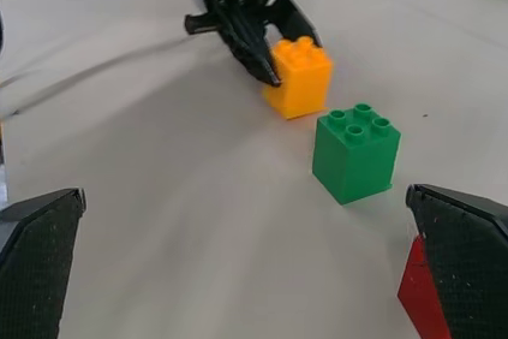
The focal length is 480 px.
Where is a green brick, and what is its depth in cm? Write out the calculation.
Pixel: (357, 141)
Edge pixels: (350, 201), (361, 104)
Size in pixels = √((361 − 350)² + (201 − 104)²) = 98 px
Physical size ≈ 5.3 cm
Depth = focal length × physical size / size in pixels = 480 × 5.3 / 98 = 26.0 cm
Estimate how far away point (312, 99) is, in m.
0.327
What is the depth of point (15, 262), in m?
0.069
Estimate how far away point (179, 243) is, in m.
0.251
